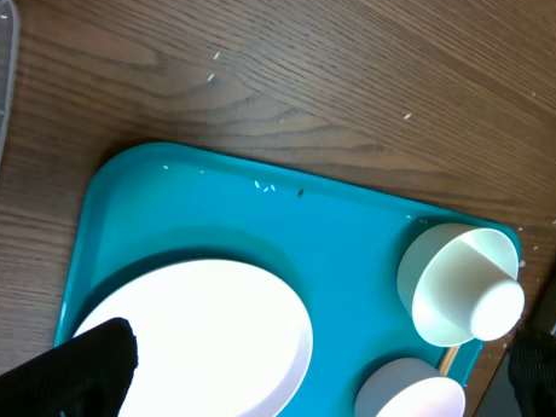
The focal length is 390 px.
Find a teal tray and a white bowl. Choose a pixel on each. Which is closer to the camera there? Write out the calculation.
Teal tray: at (184, 203), depth ≈ 27.8 cm
White bowl: at (407, 391), depth ≈ 36.6 cm
Compare the depths: 27.8 < 36.6
Closer to the camera: teal tray
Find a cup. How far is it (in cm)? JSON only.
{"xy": [461, 291], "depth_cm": 31.8}
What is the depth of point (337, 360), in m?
0.382
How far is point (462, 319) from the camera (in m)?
0.318
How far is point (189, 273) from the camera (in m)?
0.286
